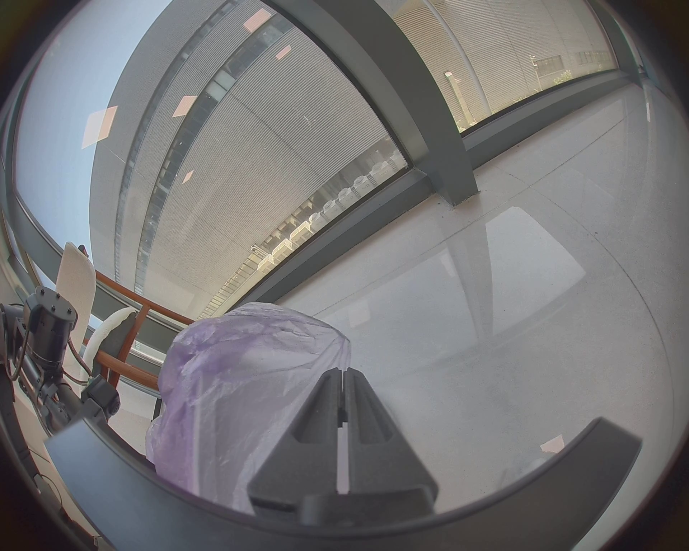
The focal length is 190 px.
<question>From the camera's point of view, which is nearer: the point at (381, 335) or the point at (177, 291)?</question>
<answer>point at (381, 335)</answer>
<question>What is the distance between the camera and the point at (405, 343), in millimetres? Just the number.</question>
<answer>268</answer>
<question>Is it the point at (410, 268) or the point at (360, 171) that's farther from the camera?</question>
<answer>point at (360, 171)</answer>
